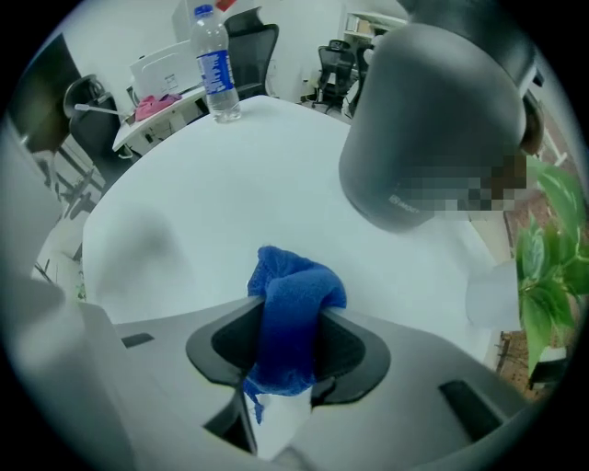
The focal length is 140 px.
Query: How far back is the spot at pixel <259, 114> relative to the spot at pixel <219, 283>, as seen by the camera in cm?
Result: 13 cm.
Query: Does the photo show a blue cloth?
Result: Yes.
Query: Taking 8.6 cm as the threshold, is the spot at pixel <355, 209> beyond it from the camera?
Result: Yes.
